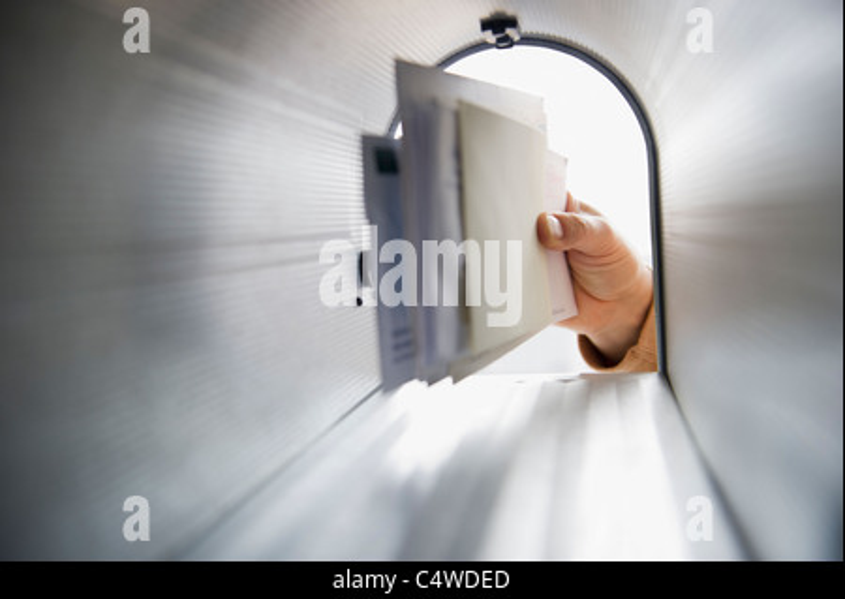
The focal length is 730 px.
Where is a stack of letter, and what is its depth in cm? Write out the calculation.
Position in the image: (460, 228)
Edge pixels: (457, 378), (464, 77)
Size in pixels = sqrt((464 - 457)^2 + (378 - 77)^2) = 301 px
Physical size ≈ 15.0 cm
Depth = focal length * physical size / size in pixels = 730 * 15.0 / 301 = 36.4 cm
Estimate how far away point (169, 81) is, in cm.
29.6
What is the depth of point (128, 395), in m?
0.27
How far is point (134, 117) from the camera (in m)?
0.28
